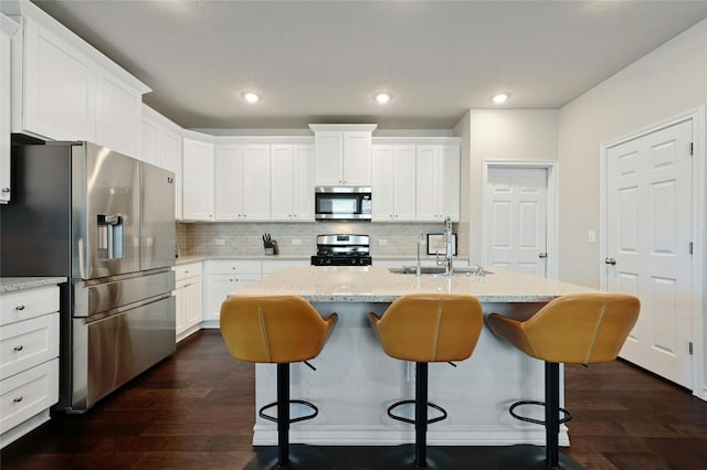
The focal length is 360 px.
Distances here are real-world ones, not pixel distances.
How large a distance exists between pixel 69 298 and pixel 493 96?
4.09 metres

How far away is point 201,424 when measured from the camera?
7.04 ft

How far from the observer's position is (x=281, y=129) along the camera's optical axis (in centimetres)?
498

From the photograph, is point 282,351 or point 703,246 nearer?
point 282,351

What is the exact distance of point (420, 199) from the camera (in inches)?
182

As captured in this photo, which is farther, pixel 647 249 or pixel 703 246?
pixel 647 249

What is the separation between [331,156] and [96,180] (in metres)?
2.69

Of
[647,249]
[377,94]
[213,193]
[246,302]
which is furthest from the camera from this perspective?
[213,193]

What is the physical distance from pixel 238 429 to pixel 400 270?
4.62ft

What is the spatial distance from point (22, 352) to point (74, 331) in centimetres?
30

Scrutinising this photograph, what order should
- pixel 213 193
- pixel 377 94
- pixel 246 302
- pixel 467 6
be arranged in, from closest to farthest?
pixel 246 302 < pixel 467 6 < pixel 377 94 < pixel 213 193

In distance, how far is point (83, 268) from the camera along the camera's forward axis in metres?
2.24

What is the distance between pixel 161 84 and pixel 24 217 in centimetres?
196

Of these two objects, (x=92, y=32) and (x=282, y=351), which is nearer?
(x=282, y=351)

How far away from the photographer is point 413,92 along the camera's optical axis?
12.2ft

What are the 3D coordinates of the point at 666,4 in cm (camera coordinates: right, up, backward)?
(203, 149, -233)

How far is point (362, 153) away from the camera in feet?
14.9

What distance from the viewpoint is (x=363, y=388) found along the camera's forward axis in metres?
1.94

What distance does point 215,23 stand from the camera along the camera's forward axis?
2.54 meters

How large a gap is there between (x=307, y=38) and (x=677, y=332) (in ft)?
11.7

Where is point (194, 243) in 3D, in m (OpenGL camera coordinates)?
(-2.20, -0.11, -4.97)

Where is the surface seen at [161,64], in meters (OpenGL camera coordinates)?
(-1.68, 1.50, -3.15)

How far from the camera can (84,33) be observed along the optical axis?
8.77ft
